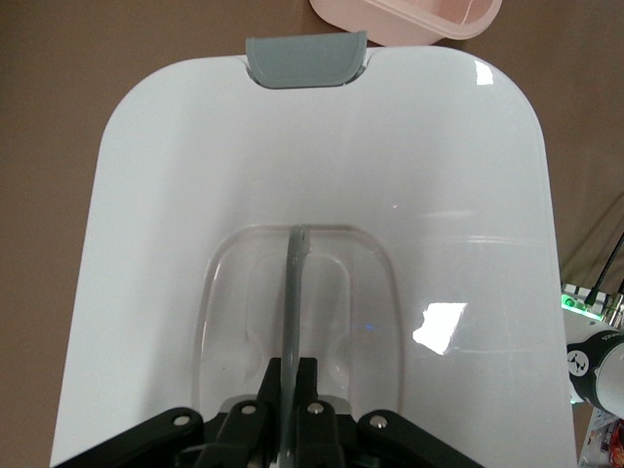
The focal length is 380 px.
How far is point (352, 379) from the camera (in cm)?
18.3
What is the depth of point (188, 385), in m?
0.183
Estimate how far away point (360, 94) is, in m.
0.191
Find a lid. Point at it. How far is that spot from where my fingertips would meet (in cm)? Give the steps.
Where the fingertips would meet: at (291, 381), depth ≈ 16.4 cm
Lid: at (322, 156), depth ≈ 19.4 cm
Forward = object depth − fingertip depth = 19.4 − 16.4 = 3.0 cm
Right of the fingertips ≈ 1.4 cm
Down from the fingertips ≈ -10.4 cm
Total distance = √(forward² + right² + down²) = √(3.0² + 1.4² + (-10.4)²) = 10.9 cm
